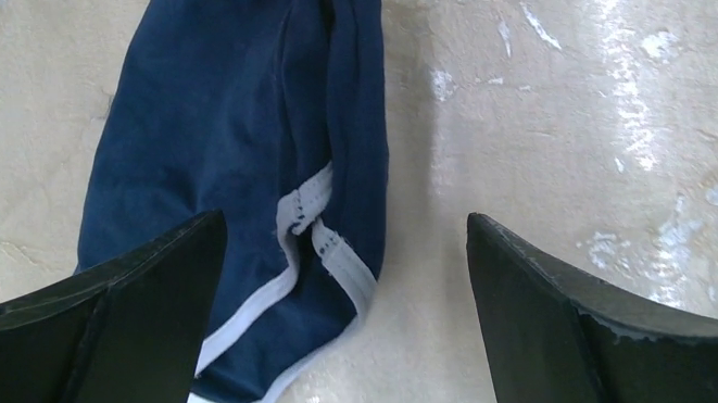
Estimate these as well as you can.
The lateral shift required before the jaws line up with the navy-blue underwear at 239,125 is 4.5 cm to the left.
